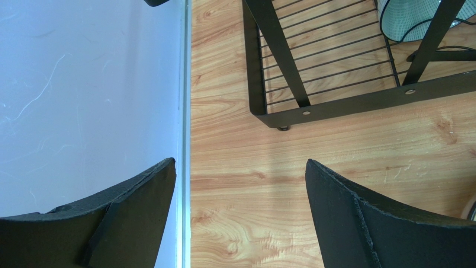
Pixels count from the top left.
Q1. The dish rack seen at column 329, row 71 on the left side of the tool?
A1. nope

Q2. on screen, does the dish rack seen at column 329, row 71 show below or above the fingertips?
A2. above

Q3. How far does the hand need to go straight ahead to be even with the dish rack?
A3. 18.9 centimeters

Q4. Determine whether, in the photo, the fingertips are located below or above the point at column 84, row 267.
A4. above

